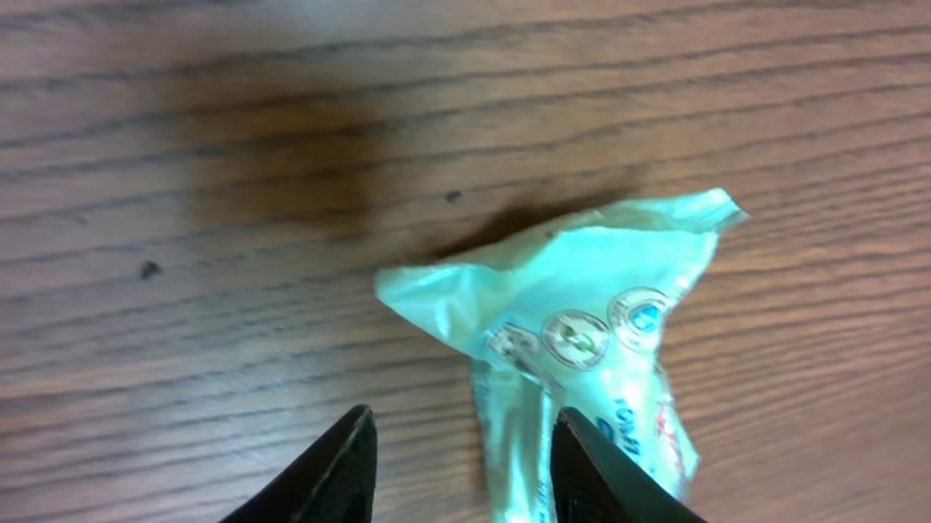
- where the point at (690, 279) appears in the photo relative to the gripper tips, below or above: above
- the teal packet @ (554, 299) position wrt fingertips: 2.3 centimeters right; 1.3 centimeters up; 3.1 centimeters forward
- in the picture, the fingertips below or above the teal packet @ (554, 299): below
